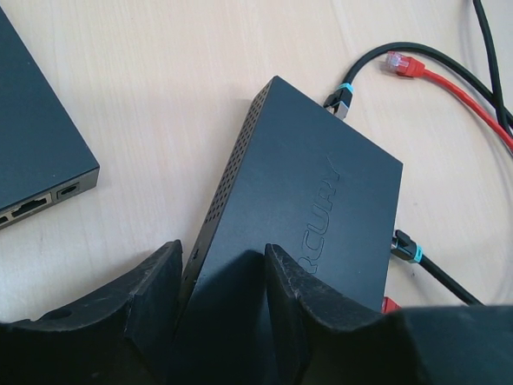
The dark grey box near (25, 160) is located eight centimetres from the end effector's fingertips.
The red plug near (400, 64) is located twenty-two centimetres from the end effector's fingertips.
